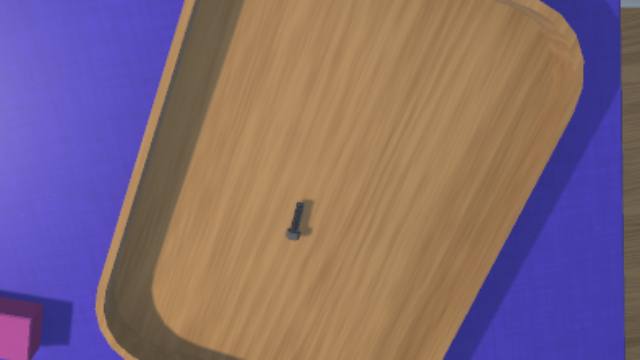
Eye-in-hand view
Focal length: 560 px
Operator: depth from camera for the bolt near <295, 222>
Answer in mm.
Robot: 335
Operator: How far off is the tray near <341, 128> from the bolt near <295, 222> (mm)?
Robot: 62
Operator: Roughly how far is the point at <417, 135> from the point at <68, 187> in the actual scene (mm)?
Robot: 209
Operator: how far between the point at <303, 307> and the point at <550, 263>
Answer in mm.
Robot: 156
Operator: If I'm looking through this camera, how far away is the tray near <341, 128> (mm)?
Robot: 326
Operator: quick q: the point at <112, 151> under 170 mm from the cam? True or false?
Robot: false
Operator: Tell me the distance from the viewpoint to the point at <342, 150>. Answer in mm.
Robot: 330
